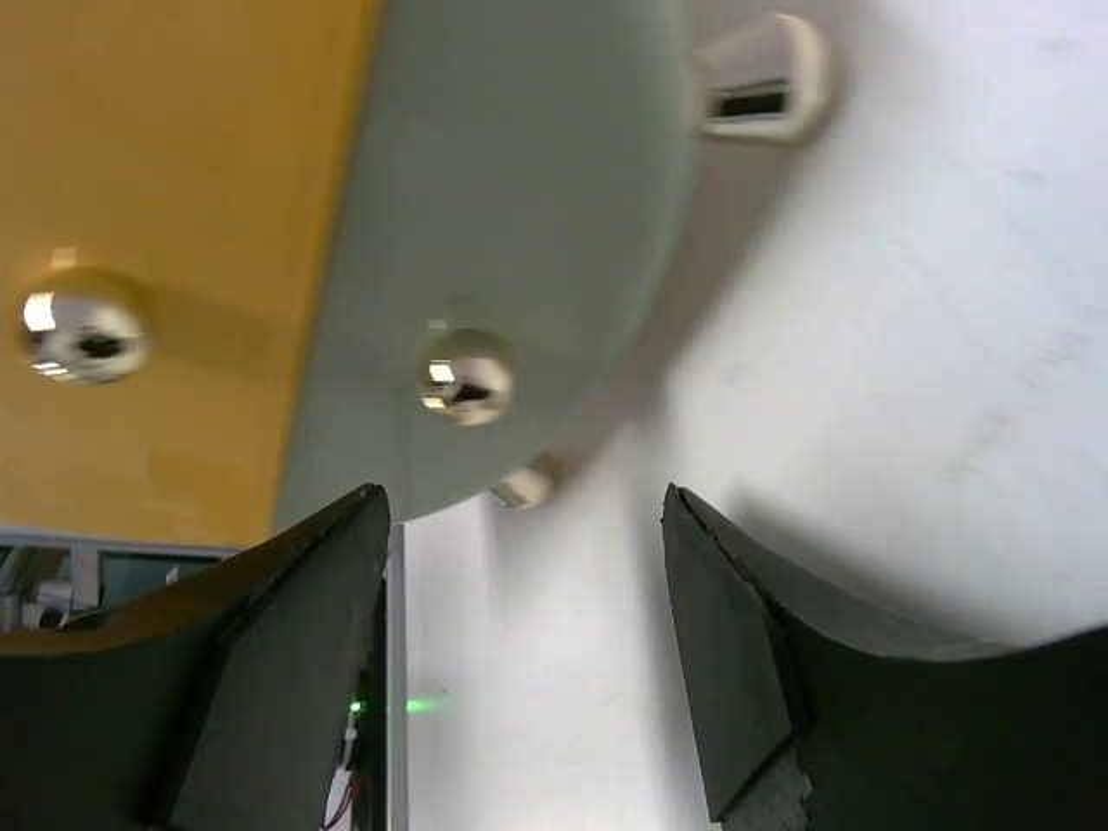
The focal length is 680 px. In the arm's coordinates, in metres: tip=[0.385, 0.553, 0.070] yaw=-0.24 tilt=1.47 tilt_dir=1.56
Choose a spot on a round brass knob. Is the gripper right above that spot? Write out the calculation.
Round brass knob: at (468, 380)
Where the gripper would land: (694, 526)
Error right in the image ≈ -0.003 m
Error up in the image ≈ 0.028 m
Image right, in the arm's axes = (cos(yaw), sin(yaw)) = (cos(-0.24), sin(-0.24)) = (0.971, -0.238)
Image up, in the arm's axes = (-sin(yaw), cos(yaw)) = (0.238, 0.971)
Move = error right × image right + error up × image up = -0.003 × (0.971, -0.238) + 0.028 × (0.238, 0.971) = (0.004, 0.028) m
New position = tip + move = (0.385, 0.553) + (0.004, 0.028) = (0.389, 0.581) m
Distance to move = √(0.004² + 0.028²) = 0.028 m
Lined up (within 0.02 m)? 0.028 ≥ 0.02, so no
